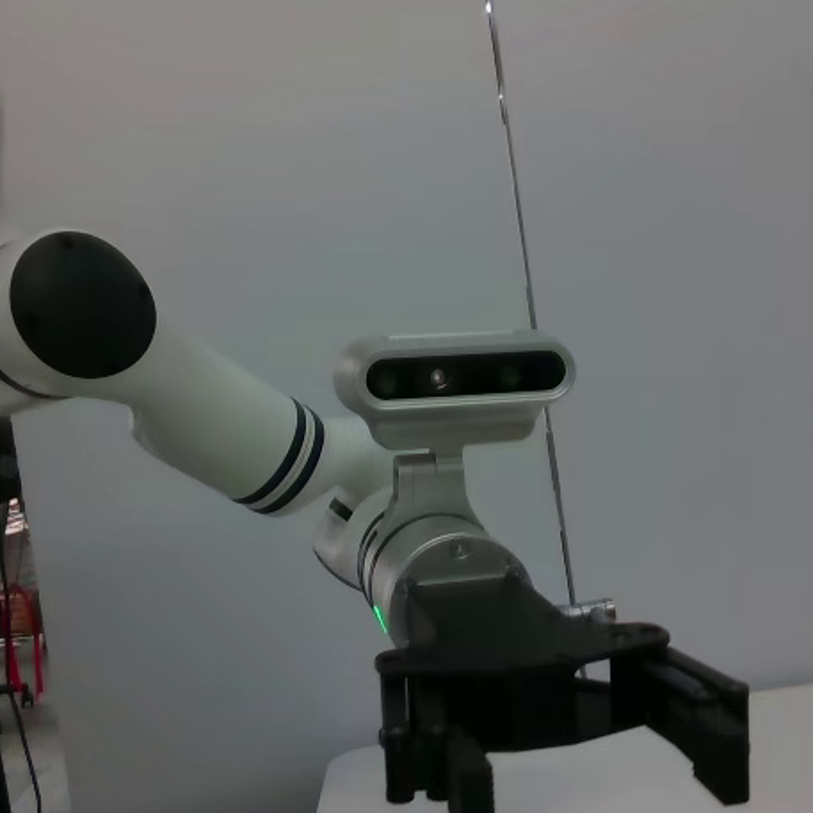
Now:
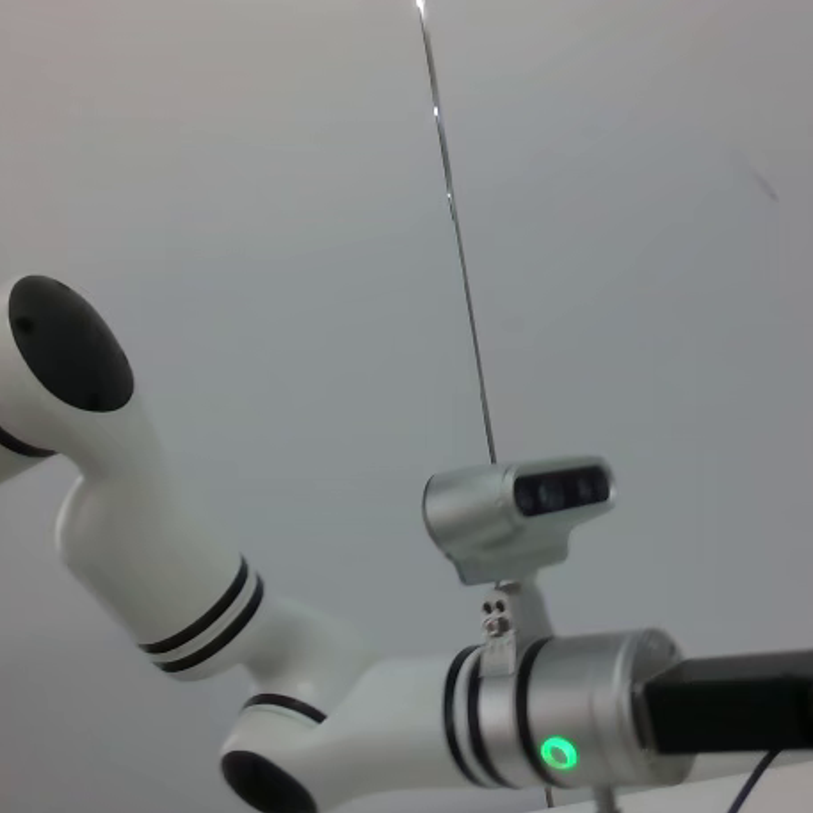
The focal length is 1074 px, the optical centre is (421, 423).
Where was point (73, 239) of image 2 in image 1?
[130, 157]
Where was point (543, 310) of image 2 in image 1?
[593, 230]
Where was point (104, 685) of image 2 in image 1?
[165, 588]
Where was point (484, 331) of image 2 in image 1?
[533, 252]
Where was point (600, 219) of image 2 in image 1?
[654, 137]
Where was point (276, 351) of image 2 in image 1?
[327, 270]
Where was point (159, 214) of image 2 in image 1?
[212, 132]
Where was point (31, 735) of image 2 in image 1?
[97, 633]
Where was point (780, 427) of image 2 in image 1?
out of view
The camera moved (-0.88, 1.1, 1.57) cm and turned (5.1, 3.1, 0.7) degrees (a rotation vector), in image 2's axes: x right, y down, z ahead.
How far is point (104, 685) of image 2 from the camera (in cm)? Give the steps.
Match in image 1: (165, 588)
Lens distortion: small
Without the rotation = (165, 588) rotated by (-5.1, -3.1, -0.7) degrees = (100, 694)
Parallax in y = 694 - 685 = 9 px, too small to triangulate
Depth by eye ≈ 76.6 cm
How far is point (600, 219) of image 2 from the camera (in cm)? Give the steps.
Match in image 1: (654, 137)
Lens distortion: small
Without the rotation = (654, 137) rotated by (-5.1, -3.1, -0.7) degrees = (587, 237)
Parallax in y = 237 - 219 = 18 px
Pixels from centre = 237 - 423 = -186 px
Depth = (focal length · move down - pixels from centre · move ahead) / parallax = (1074 · 1.1 - (-186) · 1.57) / 18 = (1181.4 - (-292.02)) / 18 = 1473.42 / 18 = 81.9 cm
